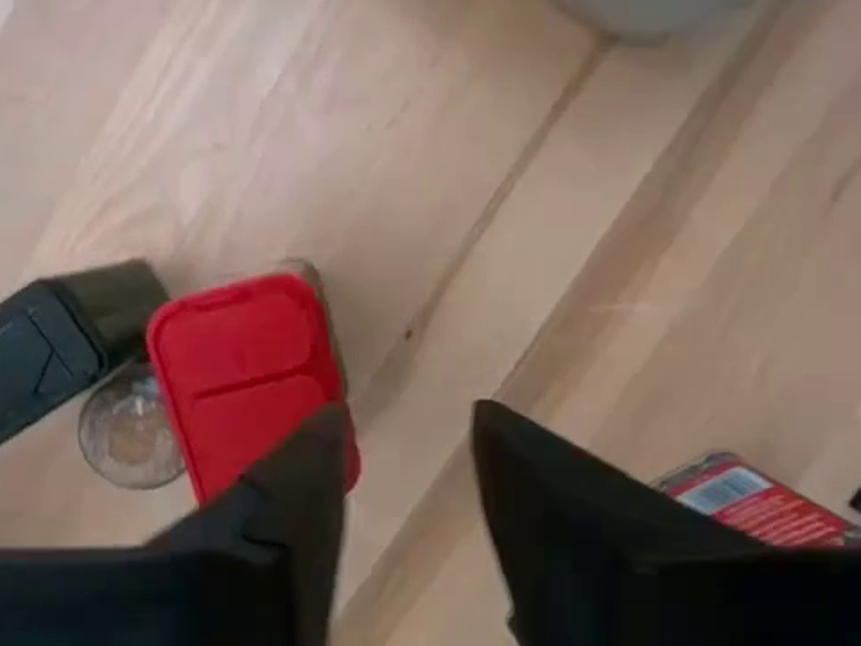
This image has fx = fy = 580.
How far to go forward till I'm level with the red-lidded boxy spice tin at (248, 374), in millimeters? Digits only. 43
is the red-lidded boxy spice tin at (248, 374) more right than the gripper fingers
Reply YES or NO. NO
